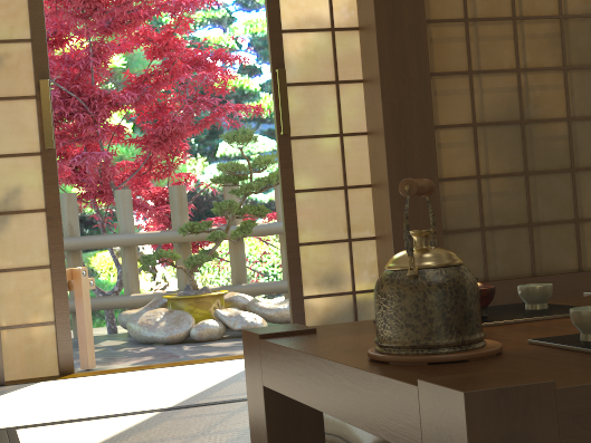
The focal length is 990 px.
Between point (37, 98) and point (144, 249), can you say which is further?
point (144, 249)

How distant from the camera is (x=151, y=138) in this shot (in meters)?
7.72

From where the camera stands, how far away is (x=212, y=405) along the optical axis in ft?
10.6

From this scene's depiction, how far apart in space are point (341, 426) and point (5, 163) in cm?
231

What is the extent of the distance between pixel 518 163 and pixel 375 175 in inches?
28.7

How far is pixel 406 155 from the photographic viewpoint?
15.2 feet

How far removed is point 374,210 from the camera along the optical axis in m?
4.76

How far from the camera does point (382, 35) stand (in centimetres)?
461

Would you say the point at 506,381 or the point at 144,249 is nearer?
the point at 506,381

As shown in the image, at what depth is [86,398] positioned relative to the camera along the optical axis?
11.6ft

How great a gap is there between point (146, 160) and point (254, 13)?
3946mm

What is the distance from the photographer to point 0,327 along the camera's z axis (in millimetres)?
4195

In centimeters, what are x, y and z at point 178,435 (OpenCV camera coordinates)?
(-33, 61, 279)

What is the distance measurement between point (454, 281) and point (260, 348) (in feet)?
1.97

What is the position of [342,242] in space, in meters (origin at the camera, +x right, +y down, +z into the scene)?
(0.22, 0.10, 4.74)

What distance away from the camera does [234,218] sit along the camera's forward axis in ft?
21.5

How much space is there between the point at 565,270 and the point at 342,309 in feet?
3.73

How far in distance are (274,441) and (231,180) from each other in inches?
182

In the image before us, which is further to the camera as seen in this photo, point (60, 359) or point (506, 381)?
point (60, 359)

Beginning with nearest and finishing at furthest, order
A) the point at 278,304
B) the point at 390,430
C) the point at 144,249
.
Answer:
the point at 390,430 → the point at 278,304 → the point at 144,249

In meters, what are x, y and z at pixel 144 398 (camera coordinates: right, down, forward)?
(-0.53, 0.63, 3.44)

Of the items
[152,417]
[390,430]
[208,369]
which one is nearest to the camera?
[390,430]

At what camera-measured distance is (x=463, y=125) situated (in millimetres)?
4829
